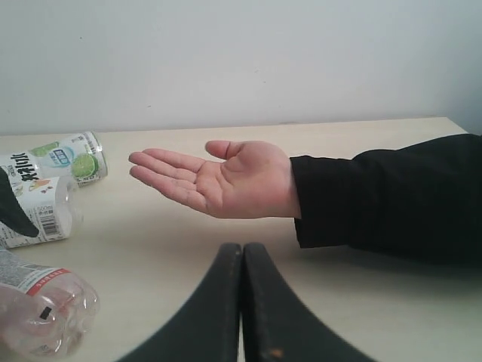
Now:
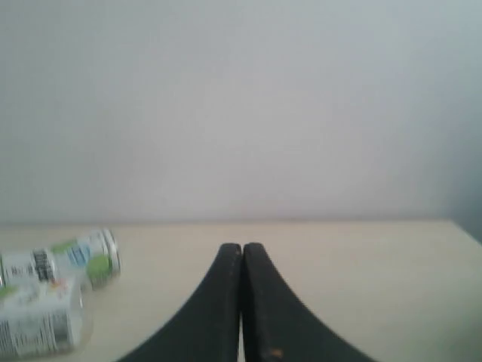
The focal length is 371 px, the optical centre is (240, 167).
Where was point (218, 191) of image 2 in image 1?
[205, 91]
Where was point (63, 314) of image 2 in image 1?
[50, 209]
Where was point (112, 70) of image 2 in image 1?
out of view
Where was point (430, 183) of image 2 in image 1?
[428, 77]
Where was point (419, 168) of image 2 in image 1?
[419, 60]
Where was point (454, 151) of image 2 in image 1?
[457, 41]
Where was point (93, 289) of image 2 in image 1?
[80, 187]
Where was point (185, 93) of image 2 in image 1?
out of view
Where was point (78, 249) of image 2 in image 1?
[60, 151]
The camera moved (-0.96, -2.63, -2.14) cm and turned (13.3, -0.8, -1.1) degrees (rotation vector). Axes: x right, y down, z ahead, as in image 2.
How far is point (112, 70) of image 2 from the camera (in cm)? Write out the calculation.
In image 1: out of view, so can't triangulate
Depth ≈ 61.7 cm
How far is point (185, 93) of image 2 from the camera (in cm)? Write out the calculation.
In image 1: out of view, so can't triangulate
Depth ≈ 63.8 cm
